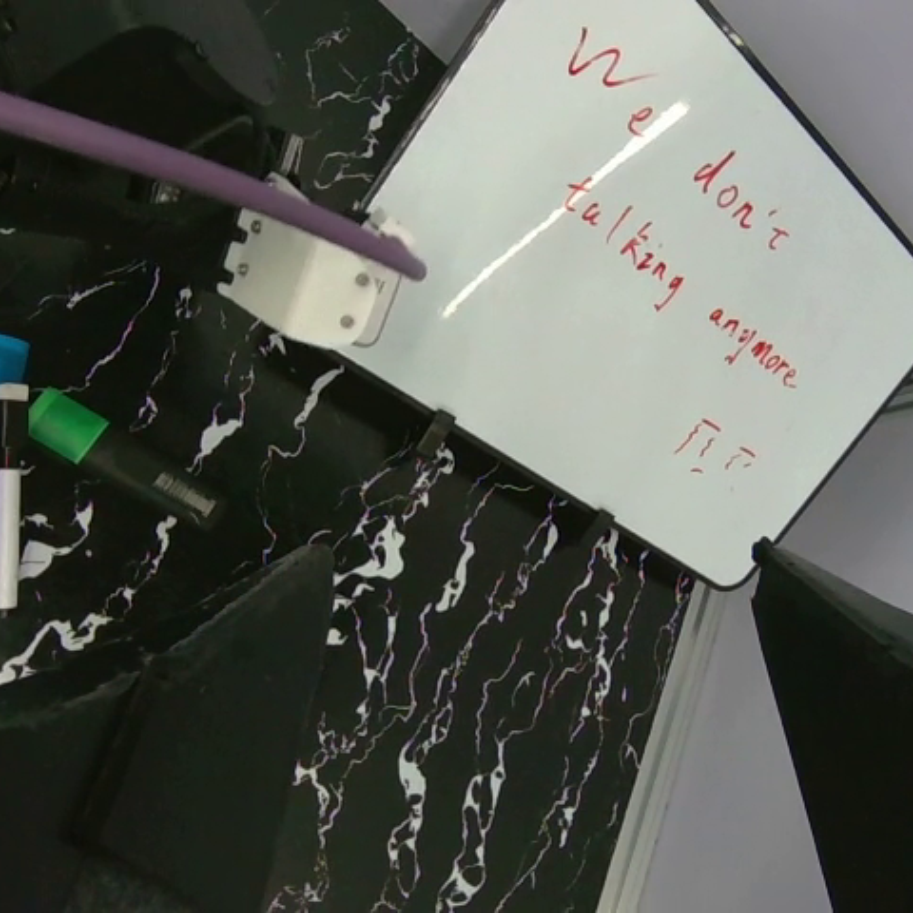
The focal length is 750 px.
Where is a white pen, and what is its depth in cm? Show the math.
Pixel: (12, 398)
Edges: (8, 607), (10, 385)
Span in the image = √((10 − 8)² + (607 − 385)²) = 222 px
Physical span ≈ 10.6 cm
Distance from the camera = focal length × physical span / span in the image = 750 × 10.6 / 222 = 35.8 cm
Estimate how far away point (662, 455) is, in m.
0.548
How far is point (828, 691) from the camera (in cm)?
11.1
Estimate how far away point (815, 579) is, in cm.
12.1
